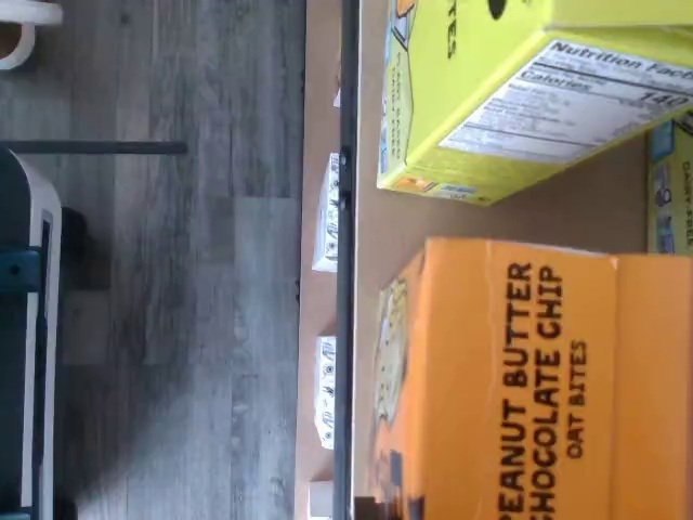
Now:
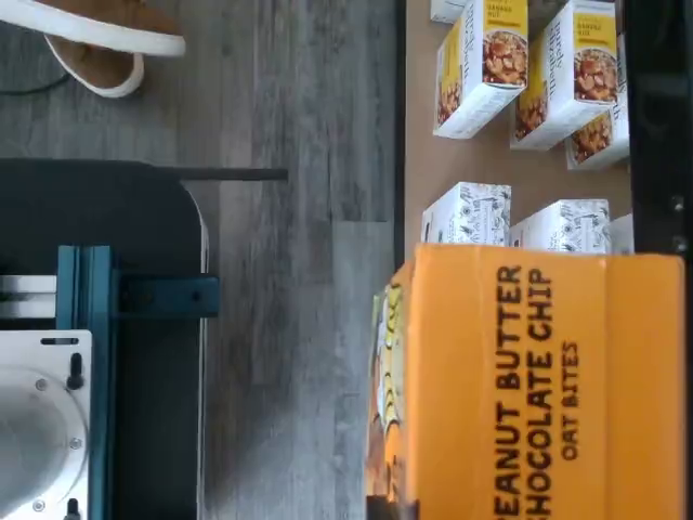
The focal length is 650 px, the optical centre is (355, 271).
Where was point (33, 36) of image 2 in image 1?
out of view
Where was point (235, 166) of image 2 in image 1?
[131, 139]
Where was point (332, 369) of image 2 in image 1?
[231, 350]
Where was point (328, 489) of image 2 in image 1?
[223, 471]
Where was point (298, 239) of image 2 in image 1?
[197, 216]
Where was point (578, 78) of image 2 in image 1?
hidden
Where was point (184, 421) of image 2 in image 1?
[8, 400]
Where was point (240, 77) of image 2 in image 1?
[138, 47]
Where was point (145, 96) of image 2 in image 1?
[39, 68]
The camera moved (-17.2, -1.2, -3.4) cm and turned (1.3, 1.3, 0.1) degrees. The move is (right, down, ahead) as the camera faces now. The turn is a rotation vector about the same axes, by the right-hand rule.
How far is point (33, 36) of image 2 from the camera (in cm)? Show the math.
Match in image 1: out of view, so can't triangulate
Depth by eye ≈ 100.1 cm
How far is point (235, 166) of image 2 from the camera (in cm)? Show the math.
Match in image 1: (131, 139)
Lens distortion: small
Without the rotation = (131, 139) rotated by (-1.3, -1.3, -0.1) degrees = (115, 154)
Parallax in x = 115 − 235 = -120 px
Pixels from centre = 115 − 355 = -240 px
Depth = (focal length × move right − pixels from centre × move ahead) / parallax = (650 × (-17.2) − (-240) × (-3.4)) / (-120) = (-11180 − 816) / (-120) = -11996 / (-120) = 100.0 cm
